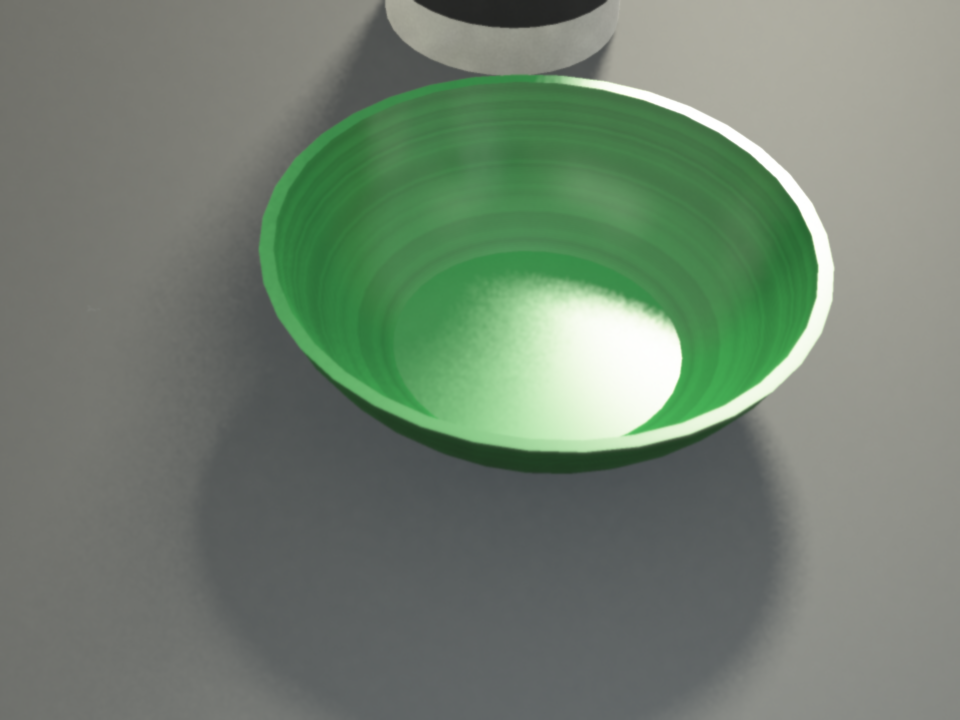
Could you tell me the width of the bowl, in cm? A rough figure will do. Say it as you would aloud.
twelve centimetres
